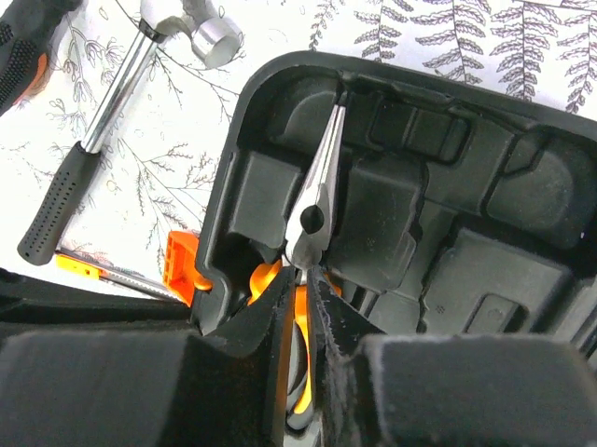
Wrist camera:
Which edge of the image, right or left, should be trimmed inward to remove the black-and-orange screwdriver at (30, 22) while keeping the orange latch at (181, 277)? Left
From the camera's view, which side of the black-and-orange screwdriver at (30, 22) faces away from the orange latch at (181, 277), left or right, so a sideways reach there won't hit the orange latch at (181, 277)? Left
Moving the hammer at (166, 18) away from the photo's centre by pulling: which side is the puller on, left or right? Left
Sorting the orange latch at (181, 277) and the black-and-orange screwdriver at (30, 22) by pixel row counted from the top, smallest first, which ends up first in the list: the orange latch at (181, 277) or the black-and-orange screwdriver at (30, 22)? The black-and-orange screwdriver
